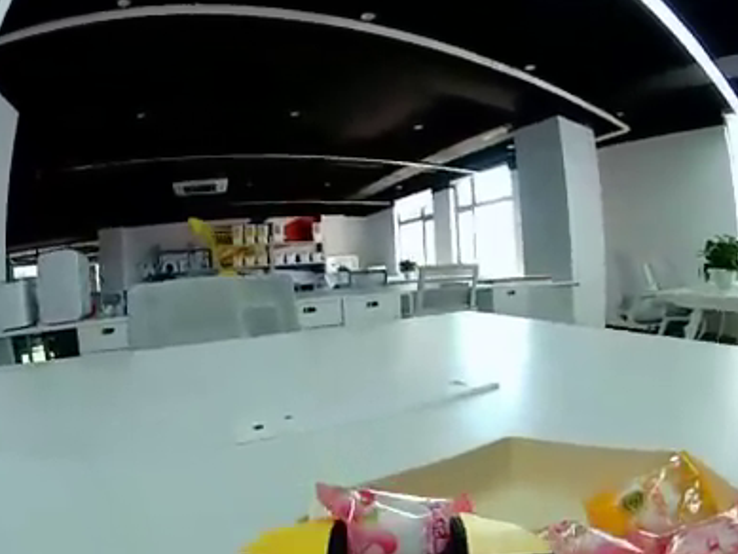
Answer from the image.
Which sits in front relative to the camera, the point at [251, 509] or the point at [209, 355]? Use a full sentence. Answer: Of the two, the point at [251, 509] and the point at [209, 355], the one nearest the camera is the point at [251, 509].
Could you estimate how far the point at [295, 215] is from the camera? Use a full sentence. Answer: Along the camera's viewing axis, the point at [295, 215] is 6.76 m out.
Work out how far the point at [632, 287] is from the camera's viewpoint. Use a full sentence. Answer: From where the picture was taken, the point at [632, 287] is about 2.80 m away.
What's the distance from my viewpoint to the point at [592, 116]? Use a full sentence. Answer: In this image, the depth of the point at [592, 116] is roughly 3.84 m.
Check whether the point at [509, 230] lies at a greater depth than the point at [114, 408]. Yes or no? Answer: yes
